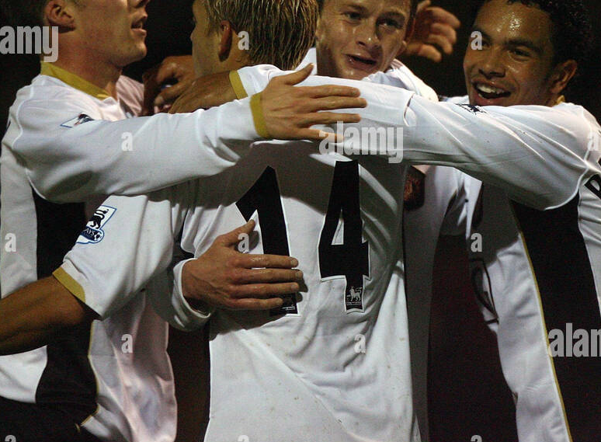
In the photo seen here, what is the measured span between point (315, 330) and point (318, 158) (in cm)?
44

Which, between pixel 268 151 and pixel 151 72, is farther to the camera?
pixel 151 72

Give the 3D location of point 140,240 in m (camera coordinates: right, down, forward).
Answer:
(-0.39, 0.05, 4.42)

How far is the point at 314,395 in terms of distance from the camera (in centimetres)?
439

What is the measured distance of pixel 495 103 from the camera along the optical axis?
5437mm

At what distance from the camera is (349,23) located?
5579 millimetres

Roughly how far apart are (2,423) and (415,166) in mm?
1432

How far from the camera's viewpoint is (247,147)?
14.1 ft

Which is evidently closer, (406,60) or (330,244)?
(330,244)

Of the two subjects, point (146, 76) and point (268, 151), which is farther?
point (146, 76)

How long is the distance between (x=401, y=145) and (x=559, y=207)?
2.45 feet

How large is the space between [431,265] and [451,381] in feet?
7.16

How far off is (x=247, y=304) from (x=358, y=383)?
1.34 feet

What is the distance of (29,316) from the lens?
4599 millimetres

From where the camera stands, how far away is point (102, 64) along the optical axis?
5.69m

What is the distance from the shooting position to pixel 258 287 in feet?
14.0

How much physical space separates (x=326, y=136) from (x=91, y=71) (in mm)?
1590

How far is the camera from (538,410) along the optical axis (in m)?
5.05

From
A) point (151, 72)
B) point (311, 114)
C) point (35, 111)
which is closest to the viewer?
point (311, 114)

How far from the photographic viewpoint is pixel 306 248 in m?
4.48

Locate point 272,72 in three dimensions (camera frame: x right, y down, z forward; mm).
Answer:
(-70, -374, 4525)

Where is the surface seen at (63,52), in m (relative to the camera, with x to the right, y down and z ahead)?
(-0.74, -0.53, 5.61)

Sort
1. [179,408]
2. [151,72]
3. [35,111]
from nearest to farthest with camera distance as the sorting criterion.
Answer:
1. [35,111]
2. [151,72]
3. [179,408]
